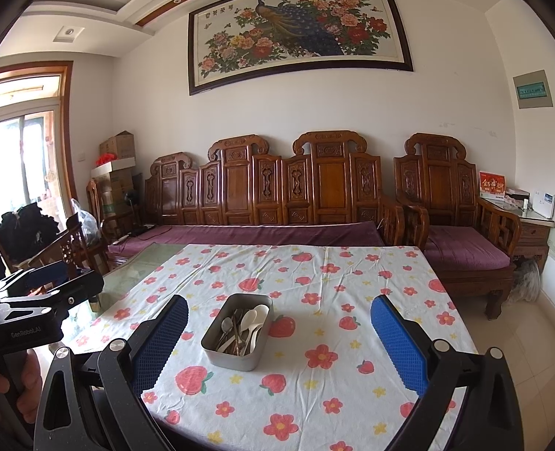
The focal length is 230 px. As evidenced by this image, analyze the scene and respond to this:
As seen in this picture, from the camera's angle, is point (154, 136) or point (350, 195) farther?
point (154, 136)

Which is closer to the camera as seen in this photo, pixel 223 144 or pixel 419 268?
pixel 419 268

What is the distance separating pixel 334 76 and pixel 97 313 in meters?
1.89

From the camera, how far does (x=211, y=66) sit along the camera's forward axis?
1499mm

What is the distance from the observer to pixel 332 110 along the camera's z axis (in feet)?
4.67

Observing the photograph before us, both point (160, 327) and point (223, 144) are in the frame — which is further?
point (223, 144)

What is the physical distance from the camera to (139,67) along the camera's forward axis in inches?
65.23

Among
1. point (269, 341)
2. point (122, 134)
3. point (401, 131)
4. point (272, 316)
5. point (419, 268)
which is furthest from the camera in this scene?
point (122, 134)

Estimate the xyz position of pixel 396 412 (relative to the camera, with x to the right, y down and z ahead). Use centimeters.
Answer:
(20.6, 32.0, 24.8)

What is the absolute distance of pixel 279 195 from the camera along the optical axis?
5.265 ft

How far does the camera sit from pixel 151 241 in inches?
59.64

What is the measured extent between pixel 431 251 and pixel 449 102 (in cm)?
118.7

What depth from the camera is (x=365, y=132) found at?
1.41m

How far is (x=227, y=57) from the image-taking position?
1.44m

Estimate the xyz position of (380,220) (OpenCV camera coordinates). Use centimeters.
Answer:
(67.4, -3.8, 136.8)

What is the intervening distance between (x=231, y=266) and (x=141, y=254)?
0.58 m

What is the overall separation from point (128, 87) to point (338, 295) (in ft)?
9.12

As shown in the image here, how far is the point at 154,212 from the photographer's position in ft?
6.41

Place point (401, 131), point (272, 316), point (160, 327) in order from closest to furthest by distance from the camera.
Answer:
point (160, 327) < point (272, 316) < point (401, 131)

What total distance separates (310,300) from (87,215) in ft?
6.55

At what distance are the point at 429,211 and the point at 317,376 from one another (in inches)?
55.60

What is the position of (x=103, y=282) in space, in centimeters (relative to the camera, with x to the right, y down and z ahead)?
(-14.0, 4.4, 13.8)

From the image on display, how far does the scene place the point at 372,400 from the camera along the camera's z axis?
0.944 feet
